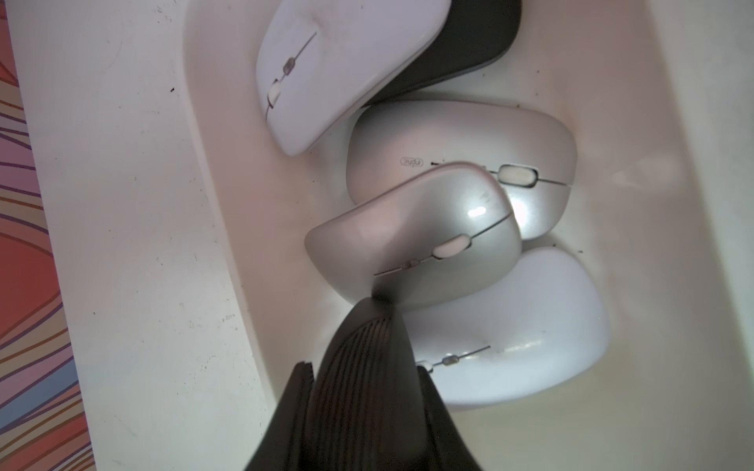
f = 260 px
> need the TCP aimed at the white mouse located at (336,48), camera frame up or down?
up
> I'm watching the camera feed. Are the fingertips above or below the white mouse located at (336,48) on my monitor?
below
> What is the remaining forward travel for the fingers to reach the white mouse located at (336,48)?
around 72 millimeters
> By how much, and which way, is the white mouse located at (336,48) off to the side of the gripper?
18 millimeters left
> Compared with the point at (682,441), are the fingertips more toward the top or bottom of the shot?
top
